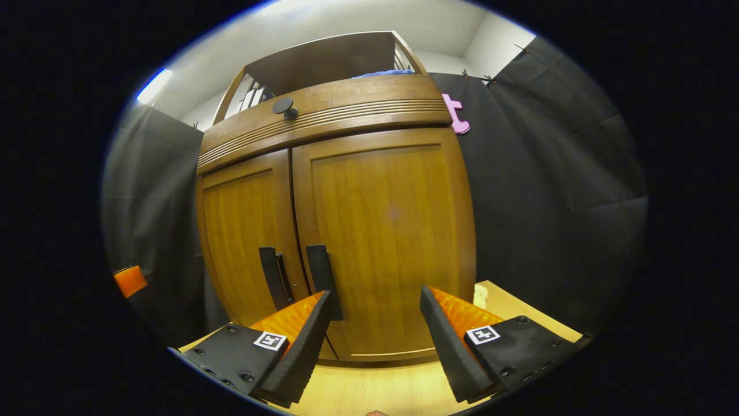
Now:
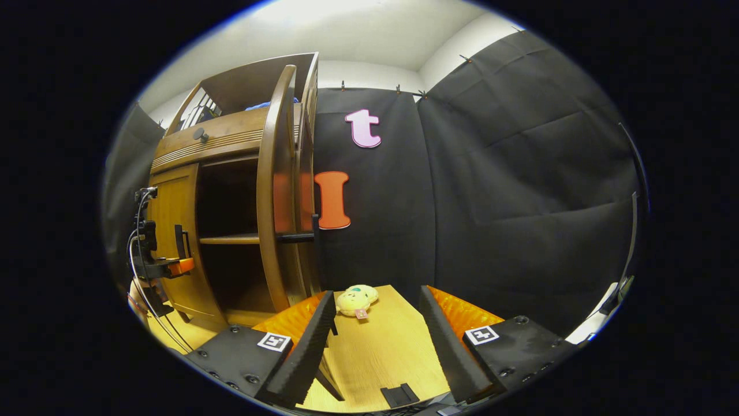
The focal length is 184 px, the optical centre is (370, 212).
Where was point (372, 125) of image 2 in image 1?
[456, 109]
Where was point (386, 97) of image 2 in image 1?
[457, 81]
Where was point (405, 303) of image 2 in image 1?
[515, 301]
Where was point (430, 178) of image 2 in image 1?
[522, 165]
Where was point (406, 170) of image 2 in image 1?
[500, 157]
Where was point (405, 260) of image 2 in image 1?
[504, 254]
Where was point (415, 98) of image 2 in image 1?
[484, 83]
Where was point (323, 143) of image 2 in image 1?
hidden
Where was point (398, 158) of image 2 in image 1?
[490, 144]
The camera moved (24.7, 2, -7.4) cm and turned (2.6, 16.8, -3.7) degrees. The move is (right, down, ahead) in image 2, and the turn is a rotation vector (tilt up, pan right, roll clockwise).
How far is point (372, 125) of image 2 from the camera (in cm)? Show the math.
In image 1: (456, 109)
Lens distortion: too large to triangulate
Estimated depth ~ 100.6 cm
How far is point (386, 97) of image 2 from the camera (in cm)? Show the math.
In image 1: (457, 81)
Lens distortion: too large to triangulate
Estimated depth ~ 104.6 cm
